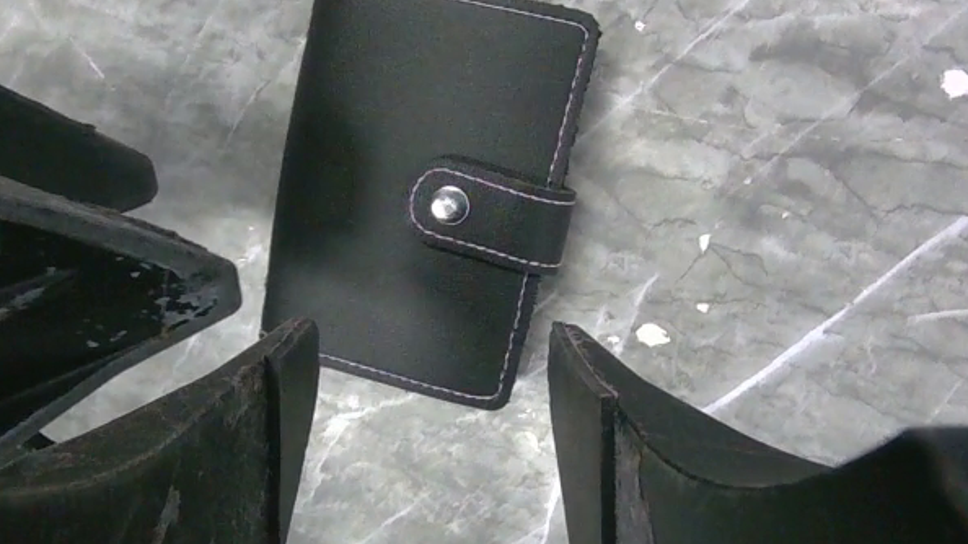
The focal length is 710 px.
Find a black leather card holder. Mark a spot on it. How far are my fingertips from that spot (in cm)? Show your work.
Where the fingertips would meet: at (431, 343), depth ~ 14.9 cm
Black leather card holder: at (424, 207), depth ~ 17.7 cm
Forward = object depth - fingertip depth = 17.7 - 14.9 = 2.8 cm
Right of the fingertips ~ -0.3 cm
Down from the fingertips ~ -3.0 cm
Straight-line distance = sqrt(forward**2 + right**2 + down**2) = sqrt(2.8**2 + (-0.3)**2 + (-3.0)**2) = 4.1 cm
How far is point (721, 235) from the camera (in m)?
0.18
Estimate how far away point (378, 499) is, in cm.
22.1
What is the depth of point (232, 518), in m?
0.09
